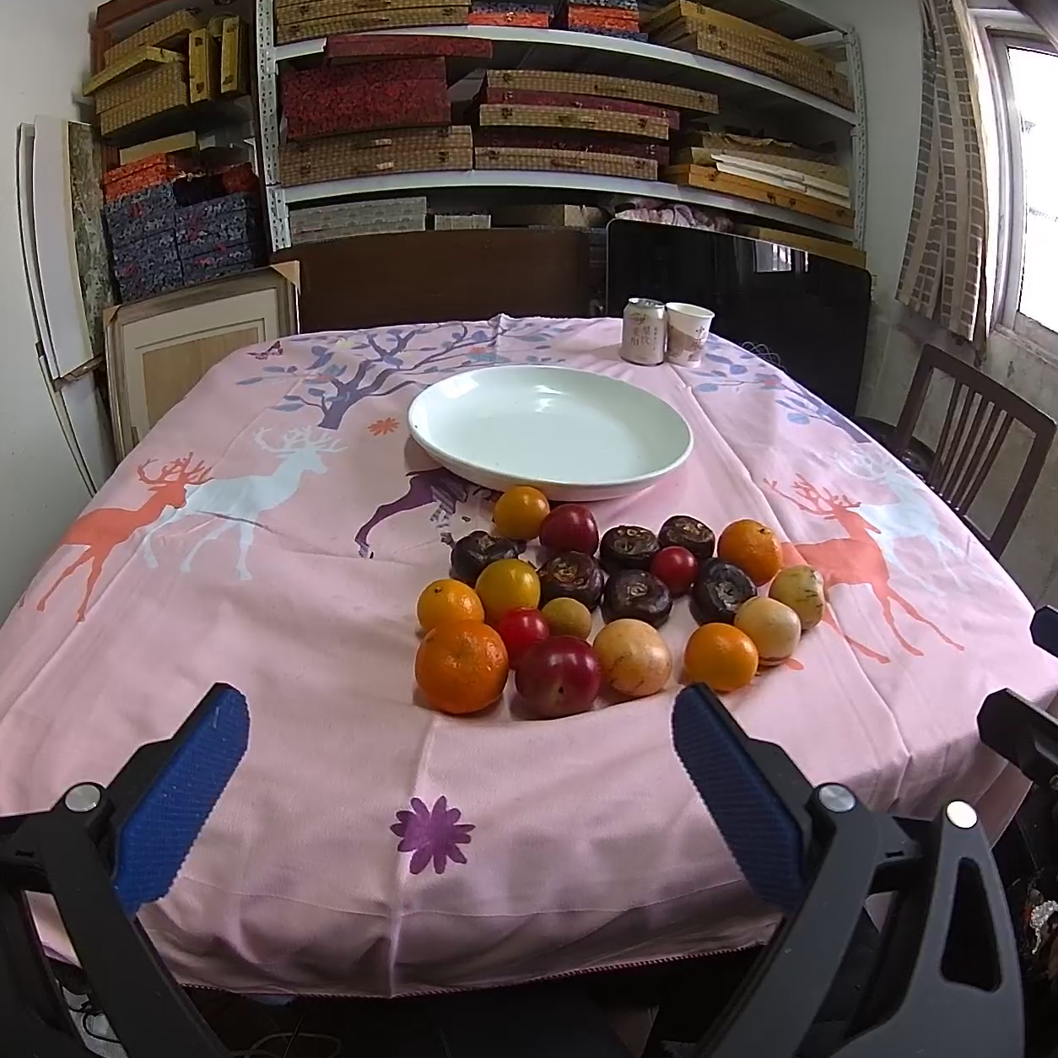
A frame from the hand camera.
**Which side of the paper cup is the inner side, facing the orange near (x=459, y=661), in the image, left or right?**
Left

**Suppose the orange near (x=459, y=661) is moved to where the paper cup now sits. Which way does it go in the image, right or left?**
Right

**If the only one of the paper cup and the orange near (x=459, y=661) left unmoved is the one nearest the lens, is the paper cup left unmoved?**
No

